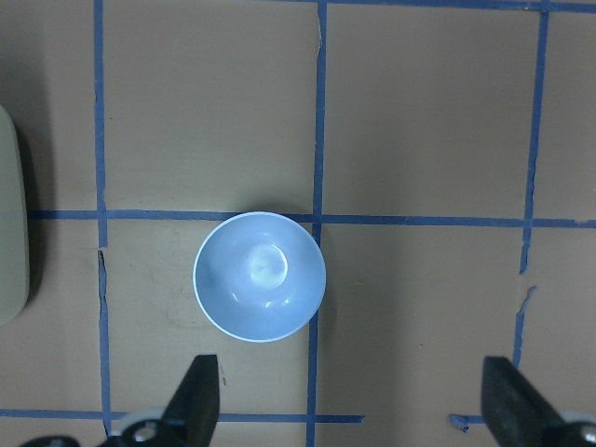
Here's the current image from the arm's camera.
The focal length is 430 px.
the blue bowl measured width	0.136 m
